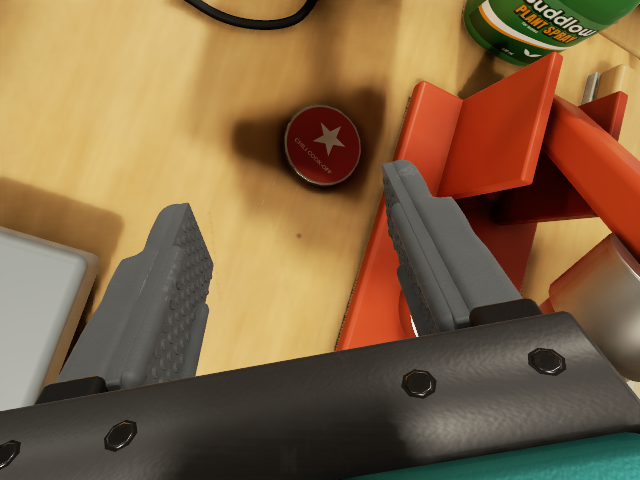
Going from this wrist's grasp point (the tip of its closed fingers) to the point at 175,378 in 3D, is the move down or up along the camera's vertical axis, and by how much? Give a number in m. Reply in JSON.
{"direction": "down", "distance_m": 0.044}

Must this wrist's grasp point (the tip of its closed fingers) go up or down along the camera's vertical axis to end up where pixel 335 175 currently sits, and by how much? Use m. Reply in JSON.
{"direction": "up", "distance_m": 0.036}

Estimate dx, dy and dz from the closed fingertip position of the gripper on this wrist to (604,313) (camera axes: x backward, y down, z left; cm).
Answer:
(-1.5, 3.7, -12.1)

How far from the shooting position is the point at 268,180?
28.7cm

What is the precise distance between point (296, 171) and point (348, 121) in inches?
2.07

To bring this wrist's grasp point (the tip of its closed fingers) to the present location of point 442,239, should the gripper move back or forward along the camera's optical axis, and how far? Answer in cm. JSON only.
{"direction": "back", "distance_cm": 5.1}

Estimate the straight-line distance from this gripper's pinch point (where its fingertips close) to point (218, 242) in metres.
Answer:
0.135

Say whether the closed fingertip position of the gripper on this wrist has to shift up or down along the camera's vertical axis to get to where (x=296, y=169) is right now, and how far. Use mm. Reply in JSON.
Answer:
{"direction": "up", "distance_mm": 39}

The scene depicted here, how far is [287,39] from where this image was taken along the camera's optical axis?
0.294m

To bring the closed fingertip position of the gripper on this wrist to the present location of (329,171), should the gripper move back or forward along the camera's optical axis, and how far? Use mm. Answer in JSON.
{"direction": "forward", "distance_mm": 141}

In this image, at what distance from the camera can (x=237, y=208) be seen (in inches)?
11.03

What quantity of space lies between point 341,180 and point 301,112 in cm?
5.3

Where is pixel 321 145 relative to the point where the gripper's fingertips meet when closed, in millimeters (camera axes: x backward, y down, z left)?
(-140, -56, -11)

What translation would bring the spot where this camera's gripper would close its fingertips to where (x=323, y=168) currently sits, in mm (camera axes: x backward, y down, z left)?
(-140, -41, -12)

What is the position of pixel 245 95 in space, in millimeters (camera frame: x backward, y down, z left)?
(-284, -95, 49)

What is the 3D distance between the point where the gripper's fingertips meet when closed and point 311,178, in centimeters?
14.1

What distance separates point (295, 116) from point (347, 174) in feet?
0.172

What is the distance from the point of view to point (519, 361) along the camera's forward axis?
6.0 cm

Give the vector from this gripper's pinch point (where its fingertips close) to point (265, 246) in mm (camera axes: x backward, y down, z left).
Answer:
(-132, 12, 26)

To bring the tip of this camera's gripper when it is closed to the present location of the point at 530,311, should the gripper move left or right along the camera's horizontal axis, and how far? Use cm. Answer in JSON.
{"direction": "right", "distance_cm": 4.8}
